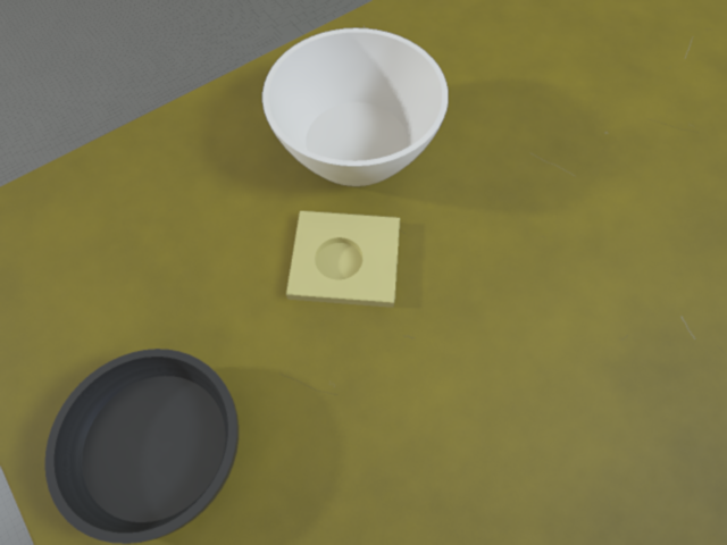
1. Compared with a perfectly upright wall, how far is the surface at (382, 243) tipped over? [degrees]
~90 deg
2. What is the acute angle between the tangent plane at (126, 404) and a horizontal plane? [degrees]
~0 deg
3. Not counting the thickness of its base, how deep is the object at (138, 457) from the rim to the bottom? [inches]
~0.7 in
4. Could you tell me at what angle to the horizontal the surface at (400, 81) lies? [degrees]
~65 deg
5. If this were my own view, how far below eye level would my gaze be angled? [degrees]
~63 deg
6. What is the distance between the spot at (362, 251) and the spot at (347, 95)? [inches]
~5.3 in
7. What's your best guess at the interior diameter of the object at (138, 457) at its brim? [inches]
~3.5 in
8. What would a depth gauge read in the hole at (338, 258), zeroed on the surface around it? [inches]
~0.3 in
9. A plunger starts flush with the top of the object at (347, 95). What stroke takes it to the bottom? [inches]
~1.9 in
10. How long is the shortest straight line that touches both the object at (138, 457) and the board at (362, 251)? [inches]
~2.6 in
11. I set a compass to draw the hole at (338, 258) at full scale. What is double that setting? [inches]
~1.2 in
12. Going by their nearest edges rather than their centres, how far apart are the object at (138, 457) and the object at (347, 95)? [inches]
~5.4 in
